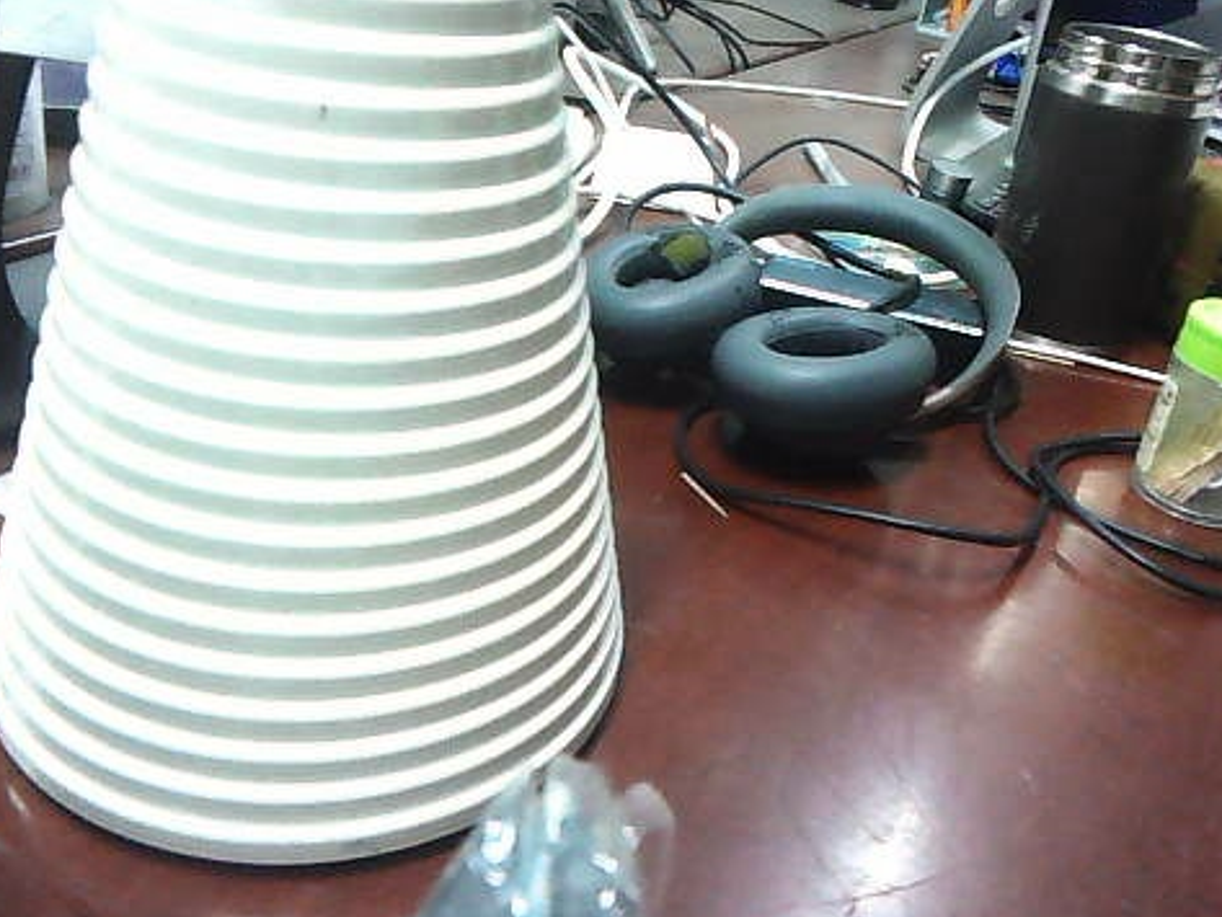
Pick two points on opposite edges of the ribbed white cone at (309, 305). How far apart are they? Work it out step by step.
Physical size: about 12.1 cm
Opposite edges: (55, 259), (589, 356)
Size in the image = sqrt((589 - 55)^2 + (356 - 259)^2) = 543 px
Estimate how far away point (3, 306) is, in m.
0.43
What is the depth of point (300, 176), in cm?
22.9
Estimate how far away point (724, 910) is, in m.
0.28
